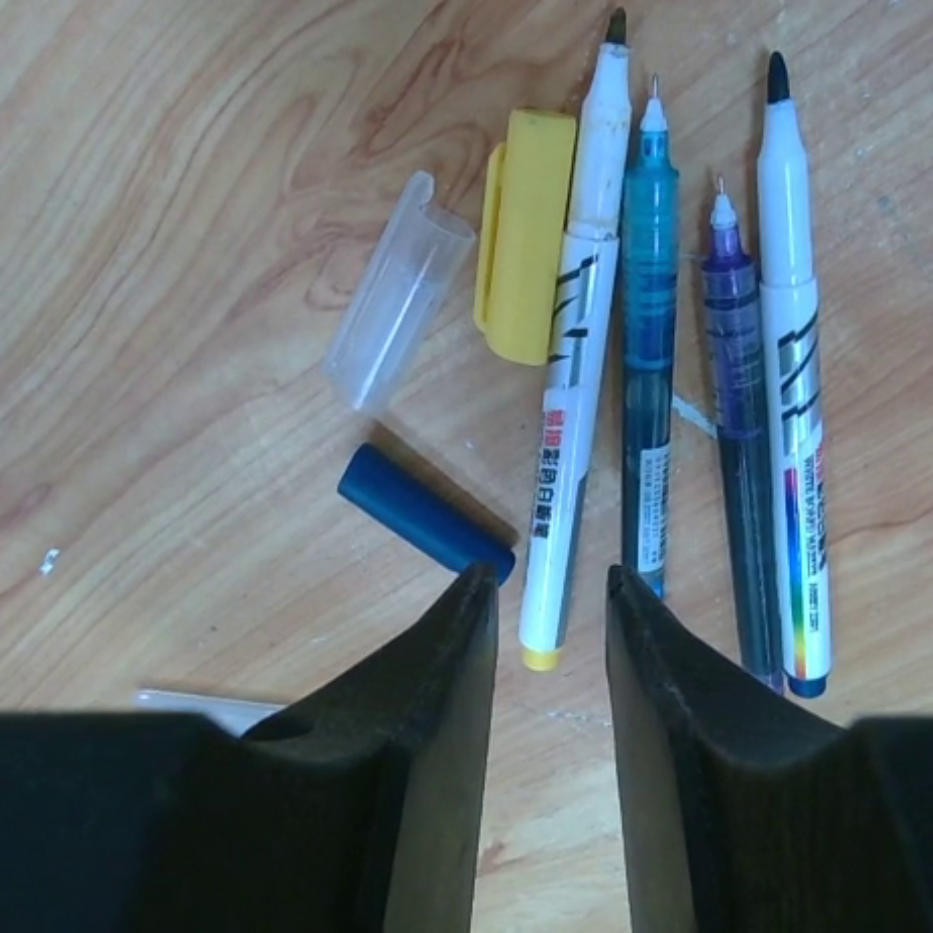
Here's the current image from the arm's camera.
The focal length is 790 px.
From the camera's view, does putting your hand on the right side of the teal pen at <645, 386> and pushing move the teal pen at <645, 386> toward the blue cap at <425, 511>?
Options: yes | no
yes
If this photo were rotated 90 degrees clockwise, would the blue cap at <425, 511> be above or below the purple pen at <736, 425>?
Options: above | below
above
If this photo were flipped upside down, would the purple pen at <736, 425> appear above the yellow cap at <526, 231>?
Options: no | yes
yes
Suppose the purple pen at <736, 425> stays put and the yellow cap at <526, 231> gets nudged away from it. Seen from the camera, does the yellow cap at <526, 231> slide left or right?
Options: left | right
left
